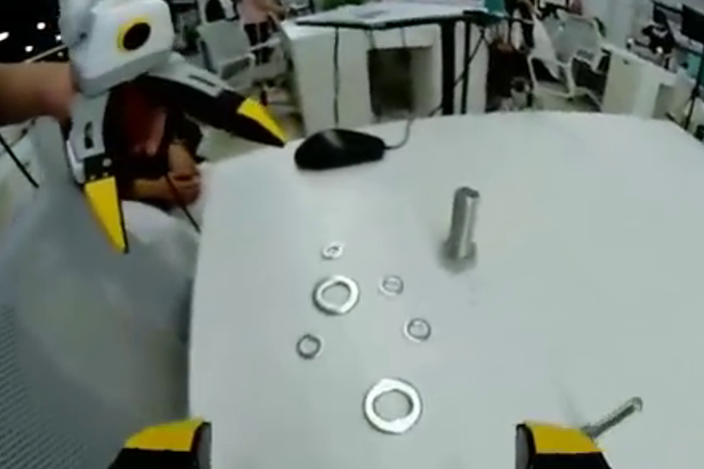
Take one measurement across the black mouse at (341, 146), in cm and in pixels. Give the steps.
Actual size ≈ 10.9 cm
Opposite edges: (293, 155), (382, 140)
Size in pixels = √((382 − 293)² + (155 − 140)²) = 90 px
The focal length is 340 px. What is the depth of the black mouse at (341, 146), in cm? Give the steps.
Distance from the camera = focal length × actual size ÷ size in pixels = 340 × 10.9 ÷ 90 = 41.2 cm
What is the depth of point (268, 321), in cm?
25.2
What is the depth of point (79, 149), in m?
0.160
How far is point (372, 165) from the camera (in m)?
0.389
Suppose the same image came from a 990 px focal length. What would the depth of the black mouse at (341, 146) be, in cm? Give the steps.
Distance from the camera = focal length × actual size ÷ size in pixels = 990 × 10.9 ÷ 90 = 119.9 cm
